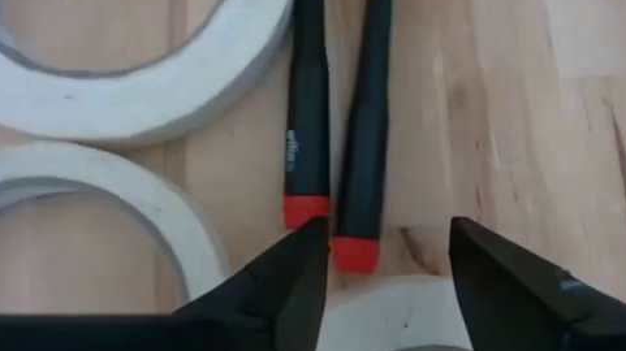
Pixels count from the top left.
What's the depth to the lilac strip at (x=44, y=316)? I can't find the lilac strip in this picture.
Give the pixel coordinates of any red caps. (x=352, y=252)
